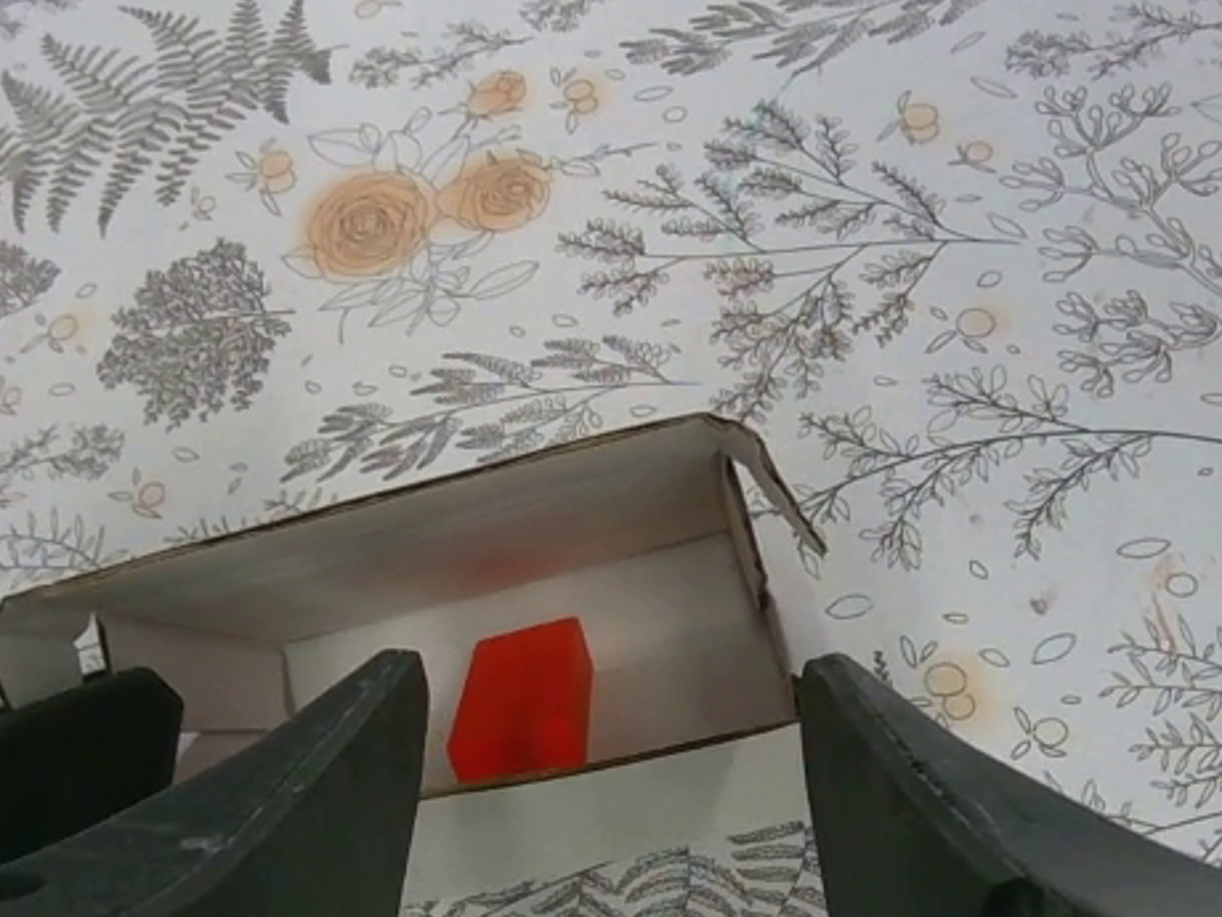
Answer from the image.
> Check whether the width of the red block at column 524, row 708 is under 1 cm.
No
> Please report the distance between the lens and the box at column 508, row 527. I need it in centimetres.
21.8 cm
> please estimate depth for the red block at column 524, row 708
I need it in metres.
0.233 m
